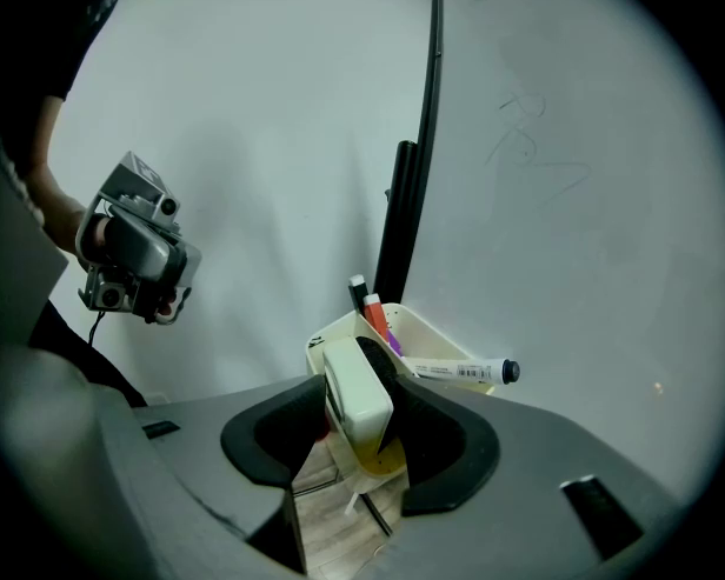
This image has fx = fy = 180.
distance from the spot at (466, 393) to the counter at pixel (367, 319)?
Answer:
I don't see the counter anywhere in the frame.
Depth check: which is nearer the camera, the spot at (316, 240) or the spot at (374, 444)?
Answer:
The spot at (374, 444) is nearer the lens.
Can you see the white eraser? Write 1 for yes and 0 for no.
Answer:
1
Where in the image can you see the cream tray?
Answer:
(421, 338)
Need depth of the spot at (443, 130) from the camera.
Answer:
Roughly 11.5 cm.
